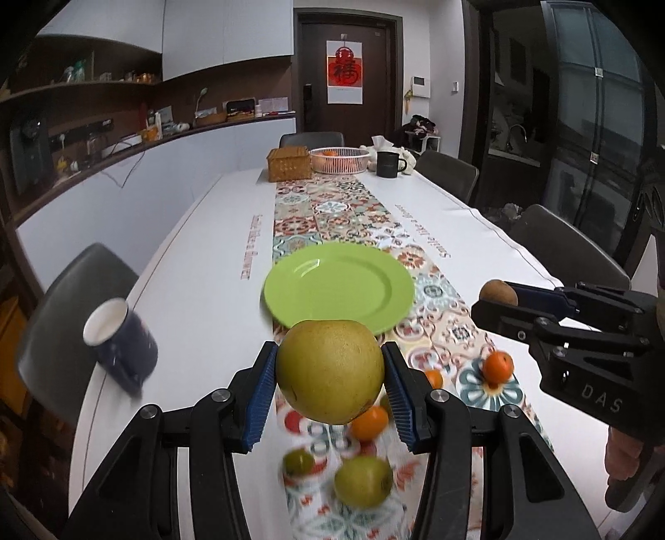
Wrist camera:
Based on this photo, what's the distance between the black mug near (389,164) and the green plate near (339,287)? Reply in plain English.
The 3D distance between the black mug near (389,164) and the green plate near (339,287) comes to 67.9 cm.
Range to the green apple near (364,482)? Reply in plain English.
Looking through the camera, the green apple near (364,482) is about 14.3 cm away.
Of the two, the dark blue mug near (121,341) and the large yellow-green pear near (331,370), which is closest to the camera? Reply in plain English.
Checking the dark blue mug near (121,341) against the large yellow-green pear near (331,370), the one with less depth is the large yellow-green pear.
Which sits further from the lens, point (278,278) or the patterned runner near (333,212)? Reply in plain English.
From the camera's viewpoint, the farther of the patterned runner near (333,212) and point (278,278) is the patterned runner near (333,212).
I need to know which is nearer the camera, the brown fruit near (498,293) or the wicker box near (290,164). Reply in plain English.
Depth-wise, of the brown fruit near (498,293) and the wicker box near (290,164), the nearer is the brown fruit.
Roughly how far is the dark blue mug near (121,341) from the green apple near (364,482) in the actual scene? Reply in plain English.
From the dark blue mug near (121,341) to the green apple near (364,482) it is 27.7 cm.
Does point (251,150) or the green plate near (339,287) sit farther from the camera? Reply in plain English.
From the camera's viewpoint, the farther of point (251,150) and the green plate near (339,287) is point (251,150).
